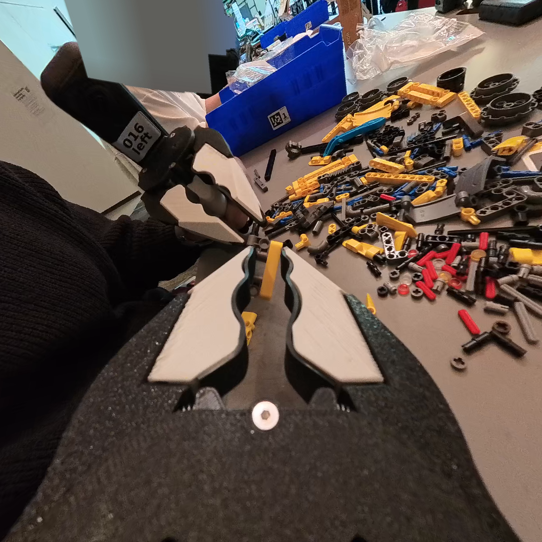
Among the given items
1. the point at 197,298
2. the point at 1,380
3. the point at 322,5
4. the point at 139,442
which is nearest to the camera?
the point at 139,442

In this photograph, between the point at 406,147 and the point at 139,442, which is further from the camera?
the point at 406,147

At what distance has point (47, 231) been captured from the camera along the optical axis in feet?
0.84

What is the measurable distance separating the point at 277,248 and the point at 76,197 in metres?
4.39

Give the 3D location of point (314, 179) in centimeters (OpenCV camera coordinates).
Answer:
(5.9, -12.5, 30.9)

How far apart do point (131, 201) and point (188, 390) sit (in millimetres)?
4517

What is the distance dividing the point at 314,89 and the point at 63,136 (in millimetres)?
4025

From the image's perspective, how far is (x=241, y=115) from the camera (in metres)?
0.46

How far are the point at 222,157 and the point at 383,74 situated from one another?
47.4cm

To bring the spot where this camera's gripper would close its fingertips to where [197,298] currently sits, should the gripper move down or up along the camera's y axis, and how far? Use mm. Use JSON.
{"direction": "down", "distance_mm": 26}

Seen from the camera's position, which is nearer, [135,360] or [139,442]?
[139,442]

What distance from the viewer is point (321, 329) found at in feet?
0.26

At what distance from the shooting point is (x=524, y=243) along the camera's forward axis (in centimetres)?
14.9

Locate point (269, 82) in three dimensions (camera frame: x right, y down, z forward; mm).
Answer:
(-3, -346, 418)

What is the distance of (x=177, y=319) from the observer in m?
0.08

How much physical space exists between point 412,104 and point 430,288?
0.30 metres

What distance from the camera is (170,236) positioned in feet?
1.16

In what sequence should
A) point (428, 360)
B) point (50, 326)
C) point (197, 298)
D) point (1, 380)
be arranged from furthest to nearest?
point (50, 326) > point (1, 380) > point (428, 360) > point (197, 298)

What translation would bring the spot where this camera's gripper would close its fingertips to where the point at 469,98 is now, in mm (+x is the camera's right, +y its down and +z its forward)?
(234, -189, 116)

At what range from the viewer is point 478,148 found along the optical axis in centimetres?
22.5

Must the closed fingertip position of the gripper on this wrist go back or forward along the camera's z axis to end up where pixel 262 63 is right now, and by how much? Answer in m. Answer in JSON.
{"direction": "forward", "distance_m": 0.353}

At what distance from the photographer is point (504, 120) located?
0.725ft

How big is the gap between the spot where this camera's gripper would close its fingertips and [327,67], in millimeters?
445

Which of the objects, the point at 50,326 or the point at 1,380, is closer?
the point at 1,380

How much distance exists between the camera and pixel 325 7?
146.6 centimetres

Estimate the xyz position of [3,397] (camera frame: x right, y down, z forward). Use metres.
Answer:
(-0.208, 0.099, 0.177)

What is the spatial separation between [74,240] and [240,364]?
1.092 feet
